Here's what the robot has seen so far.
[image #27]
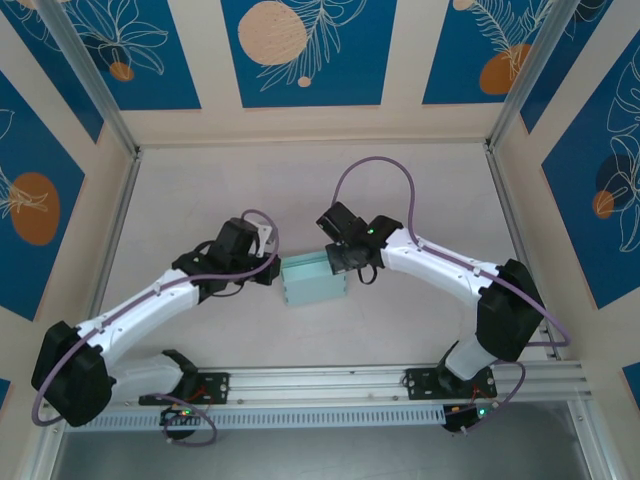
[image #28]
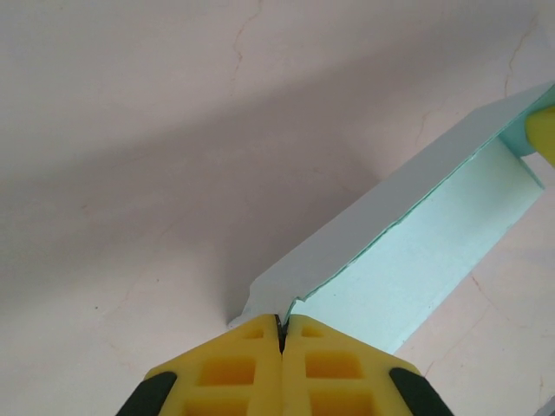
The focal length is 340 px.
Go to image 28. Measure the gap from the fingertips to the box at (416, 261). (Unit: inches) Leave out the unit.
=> 3.4
